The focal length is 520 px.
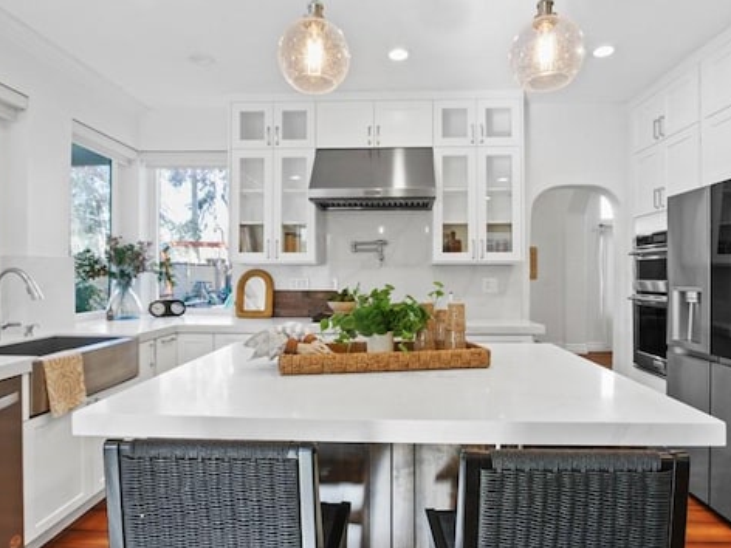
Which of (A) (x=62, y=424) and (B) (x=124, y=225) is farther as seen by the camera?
(B) (x=124, y=225)

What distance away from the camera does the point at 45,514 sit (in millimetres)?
2274

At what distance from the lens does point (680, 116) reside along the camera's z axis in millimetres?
3348

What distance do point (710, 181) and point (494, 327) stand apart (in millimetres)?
1546

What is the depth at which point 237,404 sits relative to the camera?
1.21 m

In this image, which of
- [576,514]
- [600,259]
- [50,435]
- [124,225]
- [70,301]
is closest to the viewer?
[576,514]

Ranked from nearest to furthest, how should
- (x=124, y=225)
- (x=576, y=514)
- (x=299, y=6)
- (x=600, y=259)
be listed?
1. (x=576, y=514)
2. (x=299, y=6)
3. (x=124, y=225)
4. (x=600, y=259)

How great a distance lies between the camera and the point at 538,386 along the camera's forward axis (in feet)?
4.64

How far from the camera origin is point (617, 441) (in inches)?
41.7

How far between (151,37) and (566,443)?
3.15 m

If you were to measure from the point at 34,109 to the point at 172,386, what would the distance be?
2.56m

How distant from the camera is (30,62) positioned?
3.12m

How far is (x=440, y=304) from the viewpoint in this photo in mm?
4117

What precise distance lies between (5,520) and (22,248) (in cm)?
161

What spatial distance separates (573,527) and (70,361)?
90.9 inches

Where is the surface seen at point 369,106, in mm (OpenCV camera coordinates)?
(33, -1244, 3902)

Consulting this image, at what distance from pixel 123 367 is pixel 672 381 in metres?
3.13

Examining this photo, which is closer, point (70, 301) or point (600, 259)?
point (70, 301)

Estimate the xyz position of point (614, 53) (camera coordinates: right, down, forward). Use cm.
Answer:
(155, -137, 323)

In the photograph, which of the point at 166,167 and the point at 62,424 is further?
the point at 166,167

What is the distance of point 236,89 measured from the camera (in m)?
3.94

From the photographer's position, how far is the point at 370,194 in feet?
11.9

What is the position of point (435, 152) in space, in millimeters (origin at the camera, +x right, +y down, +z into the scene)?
(525, -896, 3857)
